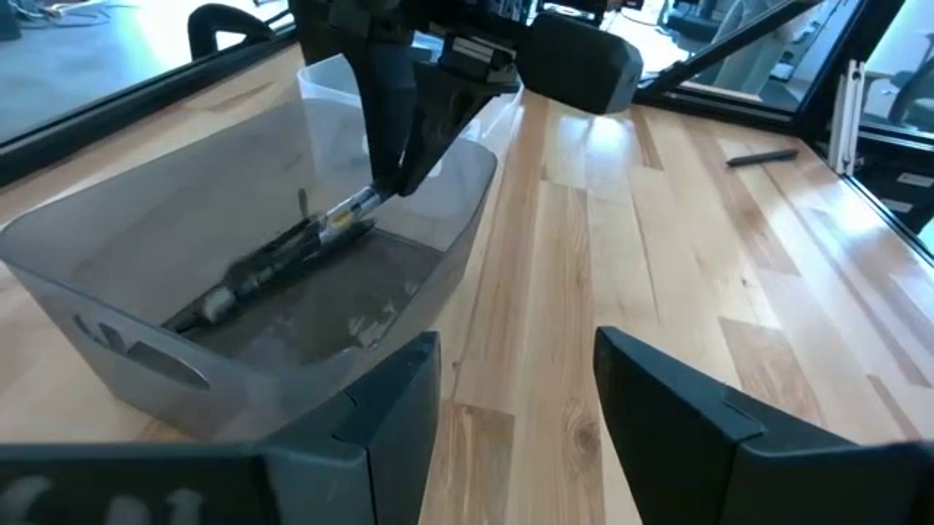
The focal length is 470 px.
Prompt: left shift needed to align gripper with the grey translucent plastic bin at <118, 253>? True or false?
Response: True.

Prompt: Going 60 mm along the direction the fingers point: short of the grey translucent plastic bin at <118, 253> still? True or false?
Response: True.

